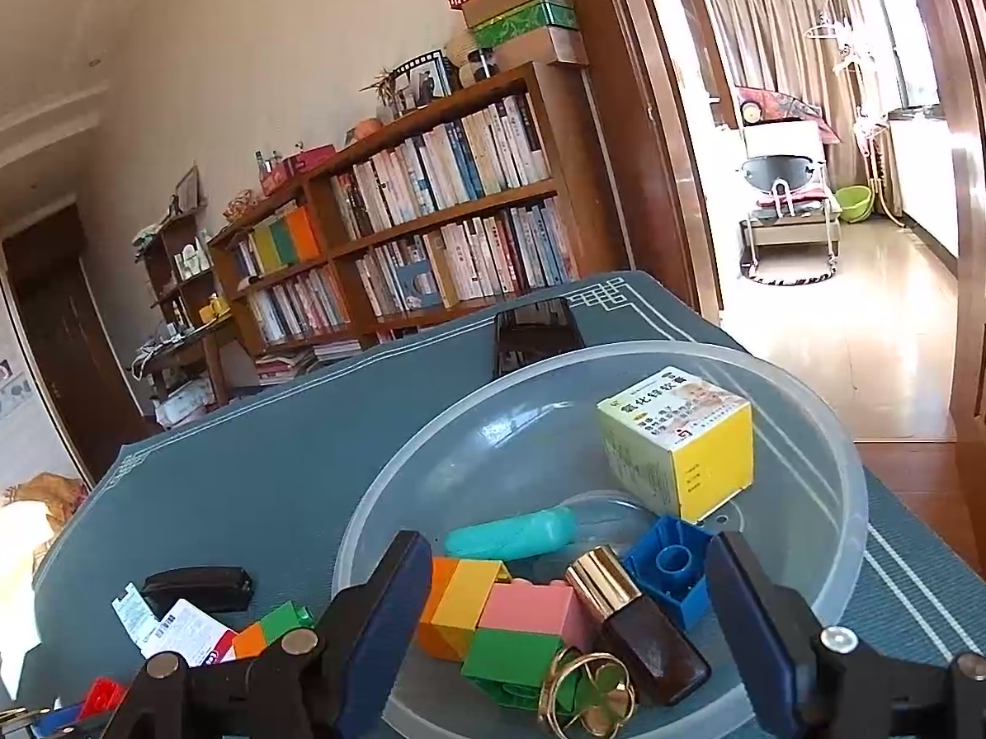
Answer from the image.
If the robot must push one through a tight opening, which is the safer choice, the gold cap near (598, 576) or the yellow box near (676, 435)? the gold cap
To describe the yellow box near (676, 435) compared to the gold cap near (598, 576) in real life, which word is accurate, smaller or bigger? bigger
Swinging the camera left or right: which one points it more away from the yellow box near (676, 435)? left
To protect a centred gripper from the yellow box near (676, 435), on which side should a bumper pad go, right or left? right
